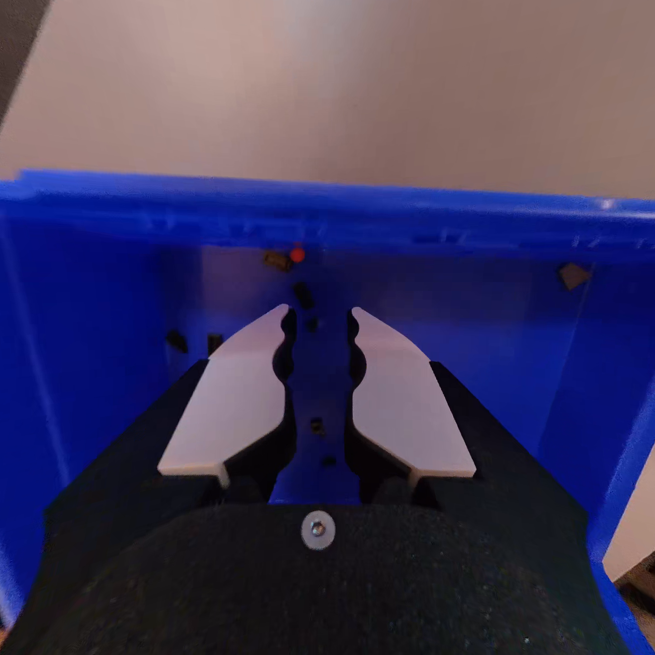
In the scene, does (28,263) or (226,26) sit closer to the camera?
(28,263)

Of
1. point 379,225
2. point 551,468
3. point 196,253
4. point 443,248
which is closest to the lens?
point 379,225

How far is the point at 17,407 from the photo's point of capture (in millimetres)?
92

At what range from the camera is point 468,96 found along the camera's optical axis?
15.3 cm

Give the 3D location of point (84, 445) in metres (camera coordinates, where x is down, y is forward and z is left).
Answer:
(0.049, 0.118, 0.101)

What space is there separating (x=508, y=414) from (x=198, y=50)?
28.0 centimetres

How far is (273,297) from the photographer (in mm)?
172

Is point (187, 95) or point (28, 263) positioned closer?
point (28, 263)

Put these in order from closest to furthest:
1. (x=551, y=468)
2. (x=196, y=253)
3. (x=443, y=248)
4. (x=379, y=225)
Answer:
1. (x=379, y=225)
2. (x=443, y=248)
3. (x=196, y=253)
4. (x=551, y=468)

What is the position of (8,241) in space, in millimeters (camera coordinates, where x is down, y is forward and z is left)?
(-26, 86, 97)

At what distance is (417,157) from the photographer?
0.159 m

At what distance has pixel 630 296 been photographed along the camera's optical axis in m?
0.163

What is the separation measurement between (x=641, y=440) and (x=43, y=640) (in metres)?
0.247

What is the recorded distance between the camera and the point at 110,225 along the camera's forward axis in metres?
0.100

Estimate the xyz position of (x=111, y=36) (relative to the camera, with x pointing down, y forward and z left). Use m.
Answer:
(-0.134, 0.133, 0.099)

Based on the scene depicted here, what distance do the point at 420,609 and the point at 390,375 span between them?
0.178 ft

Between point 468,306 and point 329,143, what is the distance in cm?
12.5

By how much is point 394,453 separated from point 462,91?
0.595 ft

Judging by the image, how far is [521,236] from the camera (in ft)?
0.323

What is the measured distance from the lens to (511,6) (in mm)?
143

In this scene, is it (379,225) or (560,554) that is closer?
(560,554)

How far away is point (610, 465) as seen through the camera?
172mm

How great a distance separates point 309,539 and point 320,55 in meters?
0.193
